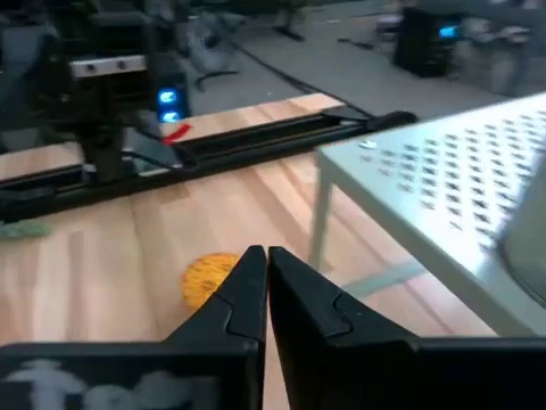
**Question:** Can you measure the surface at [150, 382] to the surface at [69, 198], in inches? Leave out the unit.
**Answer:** 17.3

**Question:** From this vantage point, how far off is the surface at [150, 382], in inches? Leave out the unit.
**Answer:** 1.3

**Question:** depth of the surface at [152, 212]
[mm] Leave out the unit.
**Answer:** 417

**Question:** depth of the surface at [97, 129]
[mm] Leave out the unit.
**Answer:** 383

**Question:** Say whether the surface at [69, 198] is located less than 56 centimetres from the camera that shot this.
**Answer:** Yes

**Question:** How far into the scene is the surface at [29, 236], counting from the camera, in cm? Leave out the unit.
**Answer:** 38.0

